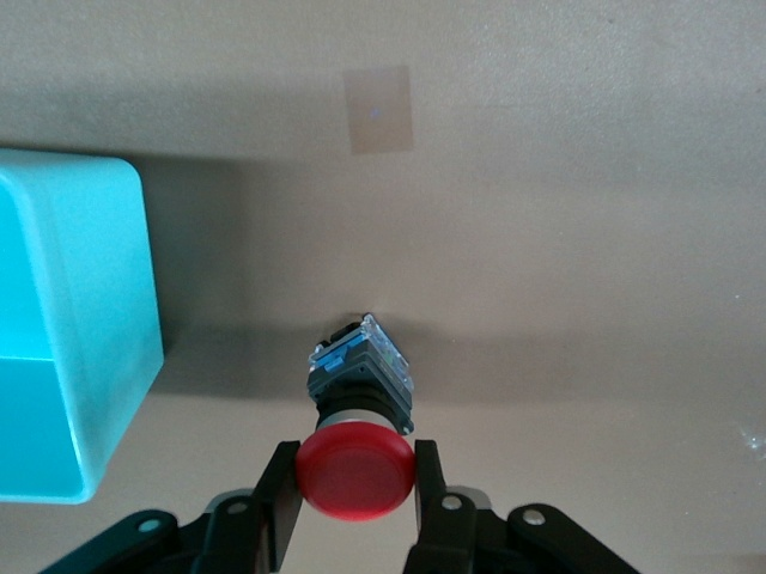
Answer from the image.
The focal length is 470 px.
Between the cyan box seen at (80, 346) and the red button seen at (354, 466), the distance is 8.9 centimetres.
